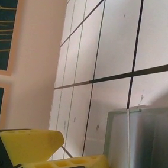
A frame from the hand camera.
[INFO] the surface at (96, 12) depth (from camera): 12.2 inches
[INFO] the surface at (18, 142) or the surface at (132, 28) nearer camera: the surface at (132, 28)
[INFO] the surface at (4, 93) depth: 23.9 inches
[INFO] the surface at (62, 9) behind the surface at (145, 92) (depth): 19.4 inches
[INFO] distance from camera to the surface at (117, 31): 8.8 inches
